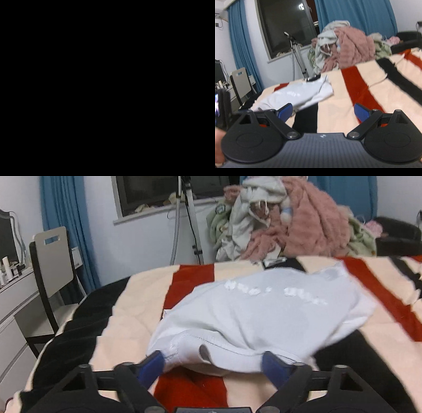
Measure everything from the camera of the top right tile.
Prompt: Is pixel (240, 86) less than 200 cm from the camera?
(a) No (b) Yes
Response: b

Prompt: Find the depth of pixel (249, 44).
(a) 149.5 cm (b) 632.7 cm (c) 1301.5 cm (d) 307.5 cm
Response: a

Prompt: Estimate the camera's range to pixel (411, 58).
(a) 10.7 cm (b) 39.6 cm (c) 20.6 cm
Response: b

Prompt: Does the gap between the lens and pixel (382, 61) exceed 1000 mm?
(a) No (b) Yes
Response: a

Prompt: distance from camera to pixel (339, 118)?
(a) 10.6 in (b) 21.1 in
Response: a

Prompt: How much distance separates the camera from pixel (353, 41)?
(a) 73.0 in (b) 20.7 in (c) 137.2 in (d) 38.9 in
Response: d

